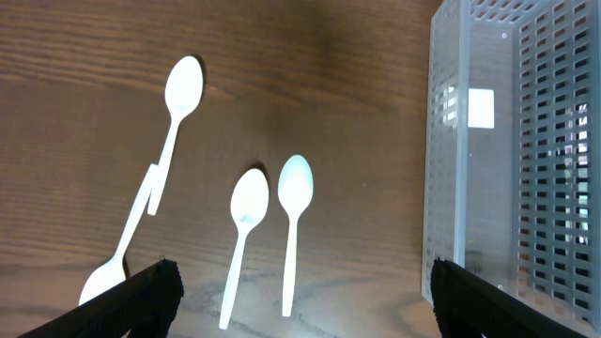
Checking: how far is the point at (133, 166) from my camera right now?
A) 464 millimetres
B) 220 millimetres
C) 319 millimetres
C
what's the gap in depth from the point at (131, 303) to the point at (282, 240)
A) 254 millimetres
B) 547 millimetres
A
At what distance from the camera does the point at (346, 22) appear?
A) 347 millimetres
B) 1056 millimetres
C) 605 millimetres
A
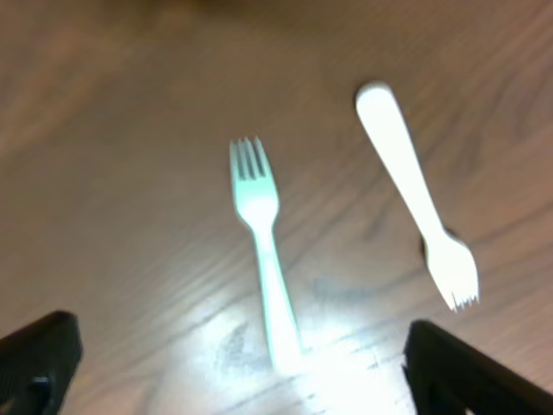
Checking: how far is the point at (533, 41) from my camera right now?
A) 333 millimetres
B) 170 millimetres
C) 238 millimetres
C
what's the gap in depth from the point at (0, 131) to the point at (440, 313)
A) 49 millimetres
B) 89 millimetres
A
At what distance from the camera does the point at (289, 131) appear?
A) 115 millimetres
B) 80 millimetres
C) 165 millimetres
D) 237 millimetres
D
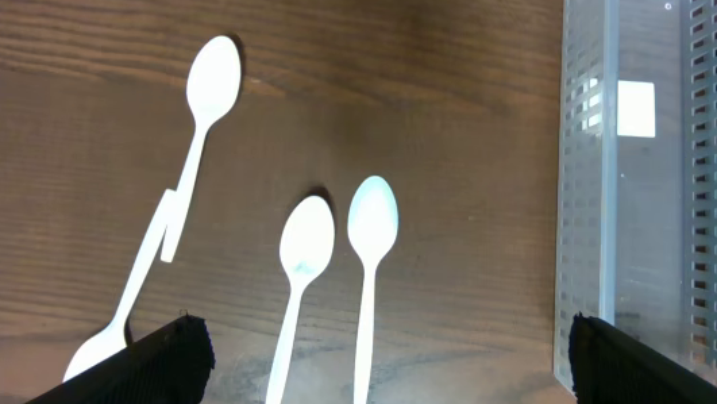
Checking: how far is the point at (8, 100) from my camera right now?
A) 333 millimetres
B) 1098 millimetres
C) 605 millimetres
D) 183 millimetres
A
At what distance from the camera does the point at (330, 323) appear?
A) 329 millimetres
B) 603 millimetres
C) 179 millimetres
A
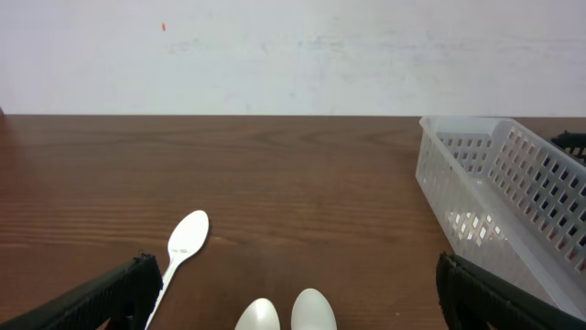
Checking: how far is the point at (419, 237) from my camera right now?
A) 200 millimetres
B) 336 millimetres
B
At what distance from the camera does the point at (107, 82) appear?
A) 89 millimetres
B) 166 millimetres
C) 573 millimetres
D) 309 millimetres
C
